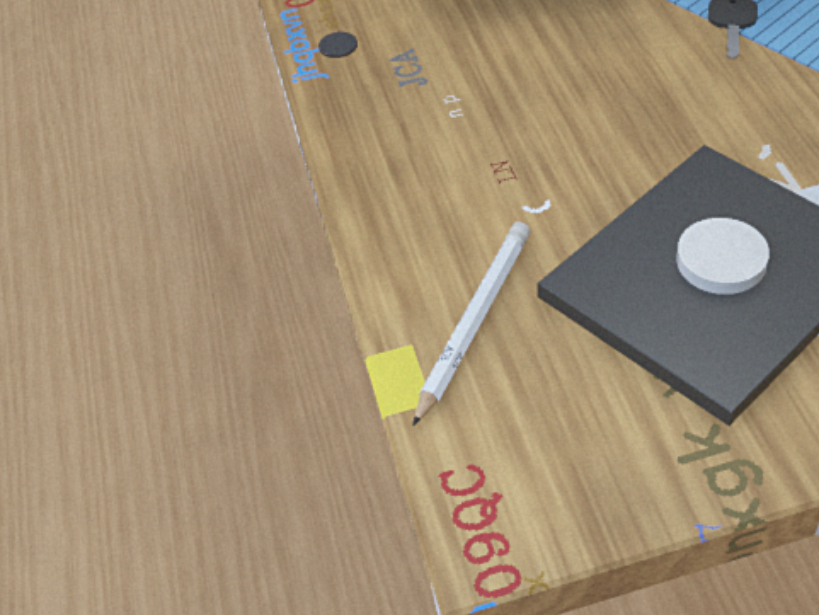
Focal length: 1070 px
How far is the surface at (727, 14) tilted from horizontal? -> Roughly 1 deg.
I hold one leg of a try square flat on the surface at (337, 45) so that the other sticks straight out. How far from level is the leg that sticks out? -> Roughly 89 deg.
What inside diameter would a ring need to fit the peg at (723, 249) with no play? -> Roughly 39 mm.
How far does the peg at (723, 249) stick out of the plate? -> Roughly 7 mm.
